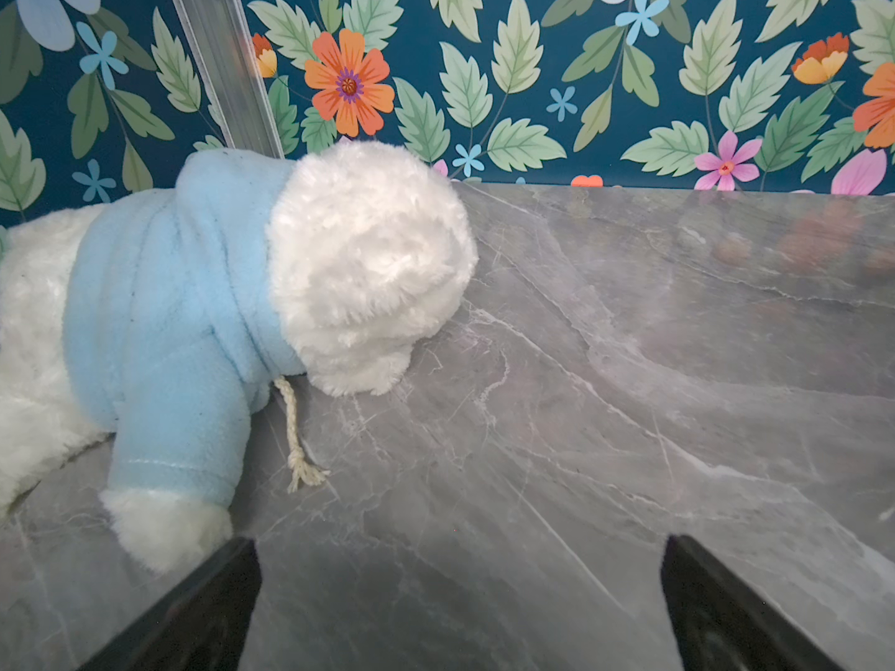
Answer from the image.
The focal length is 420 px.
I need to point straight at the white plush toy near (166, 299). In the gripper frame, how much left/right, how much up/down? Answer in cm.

It's 11.8 cm to the left and 2.2 cm up in the gripper's frame.

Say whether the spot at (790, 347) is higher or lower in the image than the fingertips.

The spot at (790, 347) is higher in the image.

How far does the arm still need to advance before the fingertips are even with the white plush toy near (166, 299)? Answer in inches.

3.4 in or so.

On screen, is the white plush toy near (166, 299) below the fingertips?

No.

